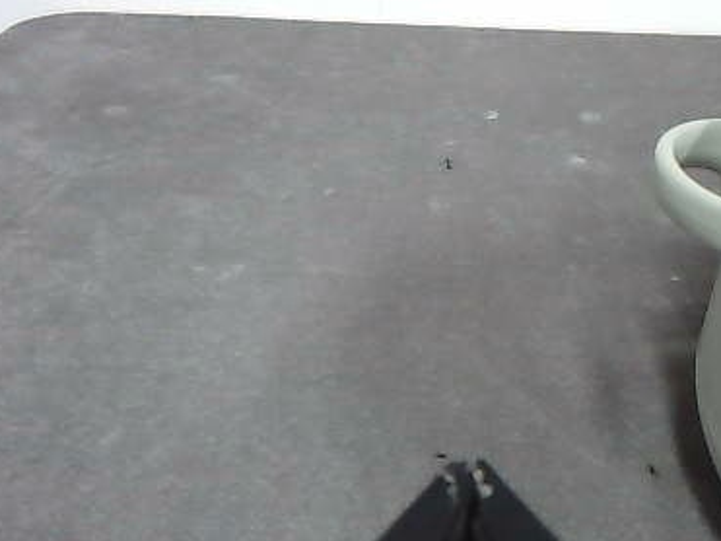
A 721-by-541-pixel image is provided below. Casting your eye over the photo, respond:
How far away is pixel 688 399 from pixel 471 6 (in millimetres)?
505

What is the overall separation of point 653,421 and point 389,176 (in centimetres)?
23.5

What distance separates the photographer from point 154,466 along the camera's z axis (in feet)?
1.005

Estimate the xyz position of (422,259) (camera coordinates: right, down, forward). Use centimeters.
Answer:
(3.0, -0.5, 42.0)

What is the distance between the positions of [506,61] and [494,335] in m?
0.367

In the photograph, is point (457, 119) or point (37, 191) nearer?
point (37, 191)

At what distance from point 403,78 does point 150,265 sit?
28.8 cm

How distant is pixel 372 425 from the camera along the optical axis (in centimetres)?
32.0

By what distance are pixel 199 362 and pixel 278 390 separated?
37 millimetres

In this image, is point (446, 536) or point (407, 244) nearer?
point (446, 536)

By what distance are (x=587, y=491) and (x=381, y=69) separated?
43.8 cm

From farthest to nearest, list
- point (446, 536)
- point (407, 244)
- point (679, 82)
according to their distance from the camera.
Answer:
1. point (679, 82)
2. point (407, 244)
3. point (446, 536)

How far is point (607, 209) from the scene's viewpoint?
18.10 inches

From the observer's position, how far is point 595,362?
0.346m

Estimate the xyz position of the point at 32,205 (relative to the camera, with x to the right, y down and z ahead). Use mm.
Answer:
(-165, -32, 477)

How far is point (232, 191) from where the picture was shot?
48.7cm

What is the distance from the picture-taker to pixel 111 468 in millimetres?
306

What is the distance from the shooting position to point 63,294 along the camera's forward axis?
40.1 cm

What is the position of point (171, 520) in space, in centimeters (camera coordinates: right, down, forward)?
(-5.9, 7.9, 28.5)

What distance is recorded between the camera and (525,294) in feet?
1.280

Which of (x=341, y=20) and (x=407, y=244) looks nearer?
(x=407, y=244)

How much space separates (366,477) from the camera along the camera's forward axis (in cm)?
29.6

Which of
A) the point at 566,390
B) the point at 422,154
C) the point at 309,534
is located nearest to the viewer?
the point at 309,534
